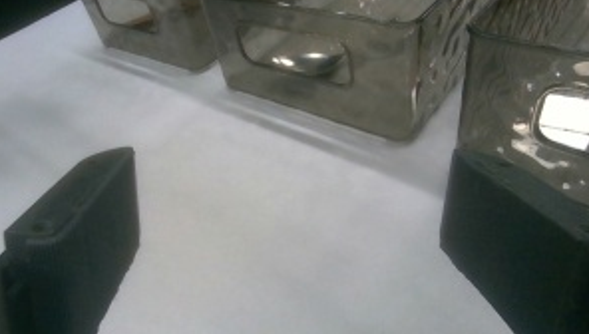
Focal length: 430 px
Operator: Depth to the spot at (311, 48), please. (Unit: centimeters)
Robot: 34.0 cm
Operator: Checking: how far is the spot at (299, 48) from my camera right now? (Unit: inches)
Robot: 13.5 in
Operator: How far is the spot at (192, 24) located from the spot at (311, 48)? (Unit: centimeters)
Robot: 9.5 cm
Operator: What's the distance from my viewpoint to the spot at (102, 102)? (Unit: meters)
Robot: 0.341 m
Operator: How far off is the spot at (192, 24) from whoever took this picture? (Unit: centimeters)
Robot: 32.1 cm
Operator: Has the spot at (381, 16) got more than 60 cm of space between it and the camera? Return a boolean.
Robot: false
